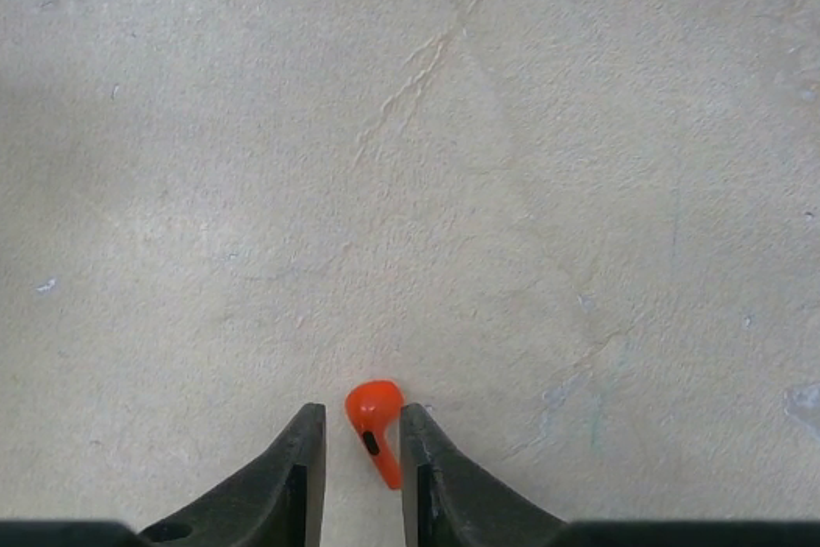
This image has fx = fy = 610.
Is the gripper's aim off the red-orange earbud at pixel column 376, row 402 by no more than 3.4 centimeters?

yes

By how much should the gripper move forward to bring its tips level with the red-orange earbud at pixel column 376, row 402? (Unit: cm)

1.5 centimeters

